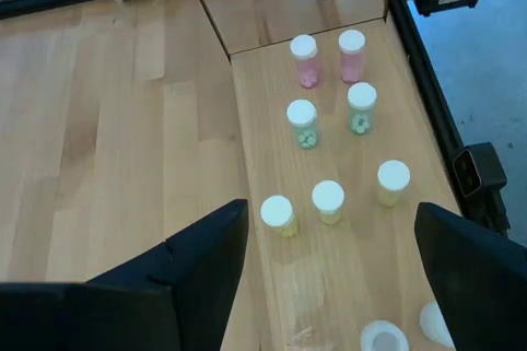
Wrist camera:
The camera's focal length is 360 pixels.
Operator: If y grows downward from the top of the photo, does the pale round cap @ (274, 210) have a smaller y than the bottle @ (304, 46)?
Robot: no
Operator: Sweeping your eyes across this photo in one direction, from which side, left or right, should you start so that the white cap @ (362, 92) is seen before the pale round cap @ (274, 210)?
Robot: right
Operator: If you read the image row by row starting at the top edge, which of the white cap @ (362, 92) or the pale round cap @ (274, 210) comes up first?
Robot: the white cap
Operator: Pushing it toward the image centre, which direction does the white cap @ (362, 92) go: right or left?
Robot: left
